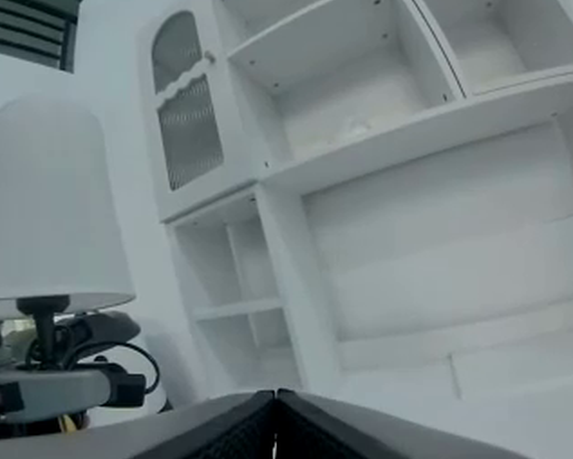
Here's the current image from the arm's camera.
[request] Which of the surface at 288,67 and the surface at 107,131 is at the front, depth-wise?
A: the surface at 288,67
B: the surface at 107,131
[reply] A
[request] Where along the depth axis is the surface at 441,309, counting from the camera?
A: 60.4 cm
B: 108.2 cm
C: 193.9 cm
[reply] A
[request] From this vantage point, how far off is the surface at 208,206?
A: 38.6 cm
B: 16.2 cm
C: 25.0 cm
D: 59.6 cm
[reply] D
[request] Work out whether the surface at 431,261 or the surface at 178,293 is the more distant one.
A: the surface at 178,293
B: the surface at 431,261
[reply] A
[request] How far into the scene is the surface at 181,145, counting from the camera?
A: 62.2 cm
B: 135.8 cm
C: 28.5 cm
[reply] A
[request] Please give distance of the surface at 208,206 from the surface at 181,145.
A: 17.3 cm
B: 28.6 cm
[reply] A
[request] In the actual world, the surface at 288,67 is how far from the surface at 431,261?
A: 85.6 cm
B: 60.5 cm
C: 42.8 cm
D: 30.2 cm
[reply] B
